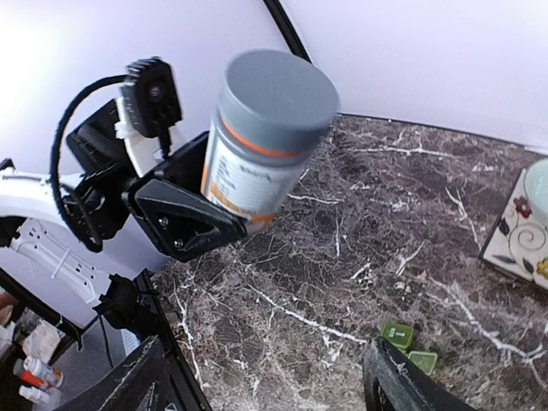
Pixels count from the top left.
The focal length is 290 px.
Let me know the depth of pixel (503, 248). (in inches) Tell me briefly. 12.3 inches, roughly.
Estimate the distance from the camera to pixel (189, 316). (in inches) Tell me briefly. 21.3 inches, roughly.
What's the camera depth reading for pixel (65, 384), in inches? Tell me briefly. Looks like 21.5 inches.
